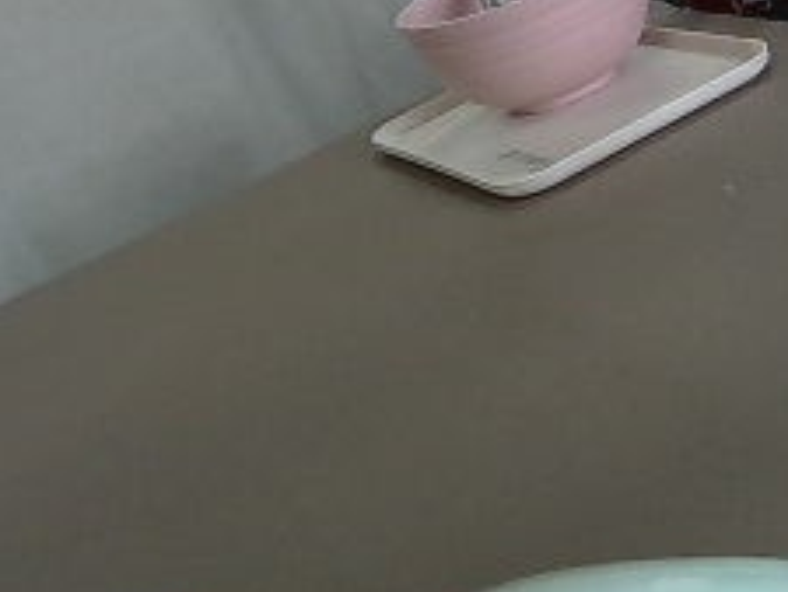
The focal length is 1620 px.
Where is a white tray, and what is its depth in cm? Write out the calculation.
Pixel: (674, 71)
Edge pixels: (424, 164), (764, 55)
Size in pixels = √((764 − 424)² + (164 − 55)²) = 357 px
Physical size ≈ 24.9 cm
Distance = focal length × physical size ÷ size in pixels = 1620 × 24.9 ÷ 357 = 113.0 cm
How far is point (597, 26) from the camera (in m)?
1.15
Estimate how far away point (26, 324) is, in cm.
119.2
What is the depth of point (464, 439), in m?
0.74
